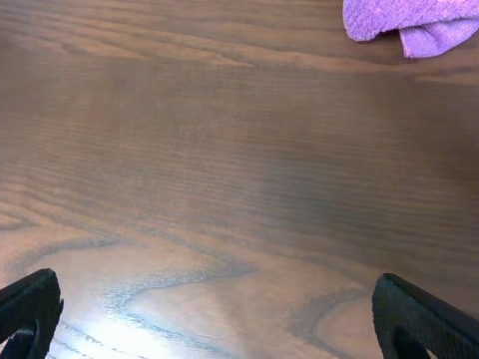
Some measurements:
[request] Along the approach axis only, how far from the fingertips to the cloth @ (x=436, y=23)?
[reply] Roughly 21.9 centimeters ahead of the tips.
[request] sideways move needed to align with the cloth @ (x=436, y=23)?
[reply] Best guess: 18.1 centimeters to the right.
